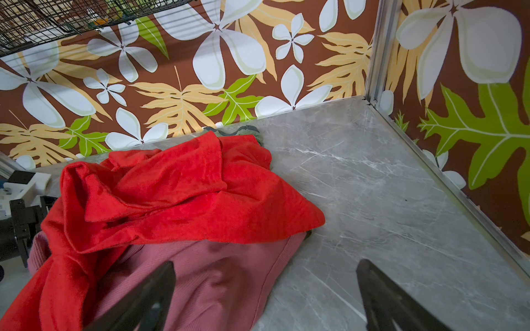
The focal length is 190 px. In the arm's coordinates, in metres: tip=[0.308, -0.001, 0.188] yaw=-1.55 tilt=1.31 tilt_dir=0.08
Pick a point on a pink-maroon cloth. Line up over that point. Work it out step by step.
Pink-maroon cloth: at (224, 280)
Where the gripper would land: below the picture
Offset right in the picture ≈ -0.058 m
Offset up in the picture ≈ 0.027 m
Picture right, in the arm's axes = (cos(yaw), sin(yaw)) = (cos(-1.55), sin(-1.55)) = (0.021, -1.000)
Picture up, in the arm's axes = (-sin(yaw), cos(yaw)) = (1.000, 0.021)
Move = offset right × picture right + offset up × picture up = -0.058 × (0.021, -1.000) + 0.027 × (1.000, 0.021) = (0.026, 0.059) m
Goal = tip + move = (0.308, -0.001) + (0.026, 0.059) = (0.334, 0.058) m
Distance to move = √(0.026² + 0.059²) = 0.064 m
Already lined up (within 0.02 m)? 0.064 ≥ 0.02, so no
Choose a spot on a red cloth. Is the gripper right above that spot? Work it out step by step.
Red cloth: at (186, 200)
Where the gripper would land: below the picture
Offset right in the picture ≈ -0.094 m
Offset up in the picture ≈ 0.089 m
Picture right, in the arm's axes = (cos(yaw), sin(yaw)) = (cos(-1.55), sin(-1.55)) = (0.021, -1.000)
Picture up, in the arm's axes = (-sin(yaw), cos(yaw)) = (1.000, 0.021)
Move = offset right × picture right + offset up × picture up = -0.094 × (0.021, -1.000) + 0.089 × (1.000, 0.021) = (0.087, 0.096) m
Goal = tip + move = (0.308, -0.001) + (0.087, 0.096) = (0.395, 0.095) m
Distance to move = √(0.087² + 0.096²) = 0.130 m
Lined up (within 0.02 m)? 0.130 ≥ 0.02, so no
